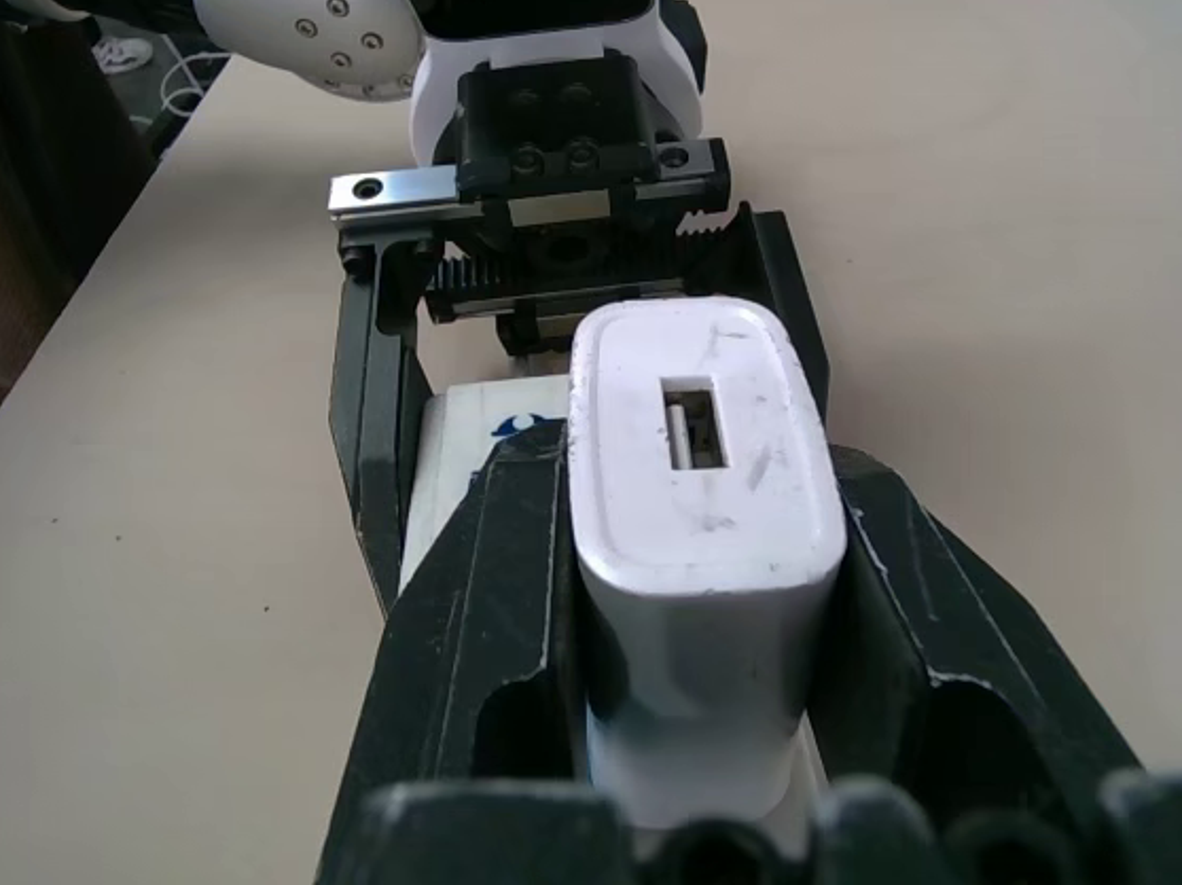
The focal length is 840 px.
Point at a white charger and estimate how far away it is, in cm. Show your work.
Location: (702, 488)
Edges: (581, 569), (843, 550)
Span in the image = sqrt((843 - 581)^2 + (569 - 550)^2) = 263 px
True span: about 2.1 cm
Distance from the camera = focal length * true span / span in the image = 840 * 2.1 / 263 = 6.7 cm
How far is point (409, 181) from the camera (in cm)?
15.2
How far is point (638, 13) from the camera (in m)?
0.149
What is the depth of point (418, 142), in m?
0.177
